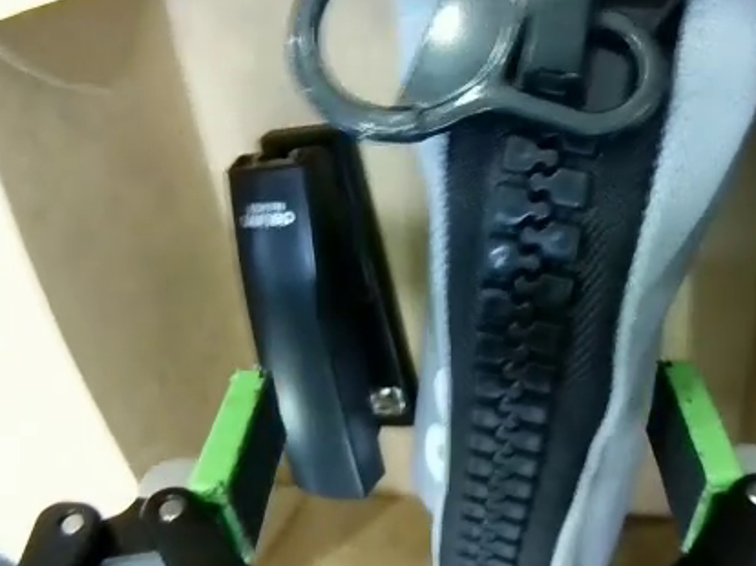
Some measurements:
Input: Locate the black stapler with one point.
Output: (311, 311)
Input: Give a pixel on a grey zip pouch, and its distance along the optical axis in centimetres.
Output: (539, 311), 10.5cm
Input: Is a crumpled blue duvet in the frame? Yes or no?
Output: no
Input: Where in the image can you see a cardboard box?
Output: (63, 223)
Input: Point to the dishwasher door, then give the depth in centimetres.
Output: not in view
